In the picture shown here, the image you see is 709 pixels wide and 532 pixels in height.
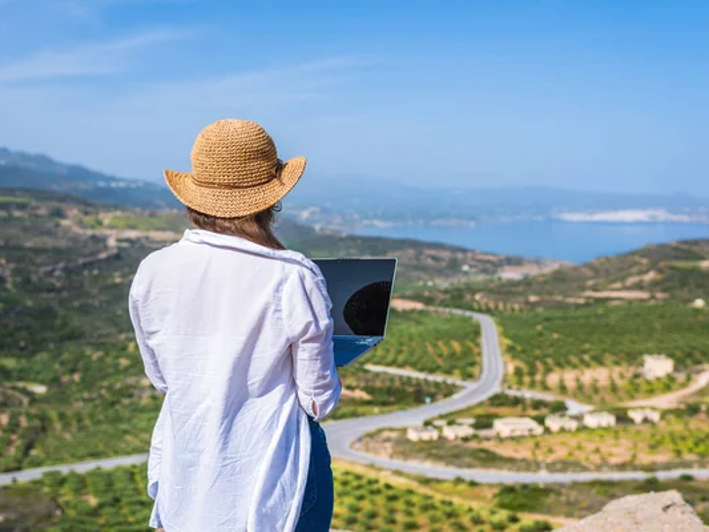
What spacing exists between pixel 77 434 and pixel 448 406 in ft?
52.8

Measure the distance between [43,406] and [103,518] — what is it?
22708 mm

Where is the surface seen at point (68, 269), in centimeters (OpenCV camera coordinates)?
(-2802, 33, 7414)

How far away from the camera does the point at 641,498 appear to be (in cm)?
771

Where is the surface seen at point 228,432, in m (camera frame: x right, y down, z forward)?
(-0.37, 0.49, 2.21)

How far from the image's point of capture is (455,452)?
77.8 feet

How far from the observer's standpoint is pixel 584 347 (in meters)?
43.8

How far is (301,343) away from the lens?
2.15 metres

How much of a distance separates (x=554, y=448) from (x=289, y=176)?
23194 mm

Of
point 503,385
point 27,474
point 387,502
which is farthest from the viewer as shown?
point 503,385

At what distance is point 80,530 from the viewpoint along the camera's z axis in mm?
15825

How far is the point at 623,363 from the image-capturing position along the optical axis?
39.7 metres

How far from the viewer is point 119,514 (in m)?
17.7

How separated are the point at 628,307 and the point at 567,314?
4691 millimetres

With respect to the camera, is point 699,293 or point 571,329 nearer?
point 571,329

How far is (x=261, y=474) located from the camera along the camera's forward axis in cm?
219

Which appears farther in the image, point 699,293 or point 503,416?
point 699,293

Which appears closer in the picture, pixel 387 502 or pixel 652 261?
pixel 387 502

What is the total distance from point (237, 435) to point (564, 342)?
151ft

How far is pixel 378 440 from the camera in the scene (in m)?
26.5

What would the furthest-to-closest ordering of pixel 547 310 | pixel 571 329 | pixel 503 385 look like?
pixel 547 310 → pixel 571 329 → pixel 503 385

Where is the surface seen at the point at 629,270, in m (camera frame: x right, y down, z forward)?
(28.58, 0.48, 77.86)

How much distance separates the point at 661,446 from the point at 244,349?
2335cm
